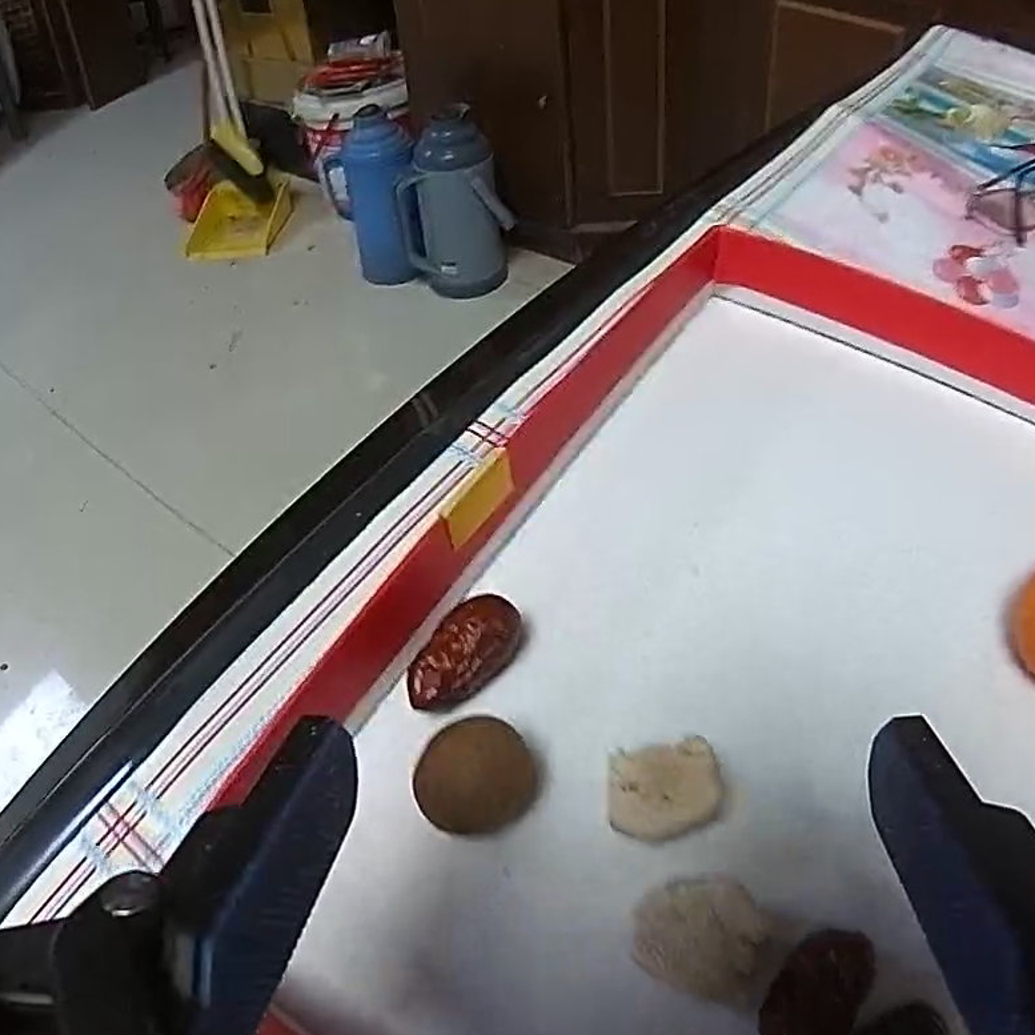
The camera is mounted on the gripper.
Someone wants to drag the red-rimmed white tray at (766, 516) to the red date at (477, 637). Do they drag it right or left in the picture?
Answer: left
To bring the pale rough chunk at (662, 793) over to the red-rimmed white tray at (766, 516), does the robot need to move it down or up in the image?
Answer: up
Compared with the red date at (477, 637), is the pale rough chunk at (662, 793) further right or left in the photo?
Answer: right
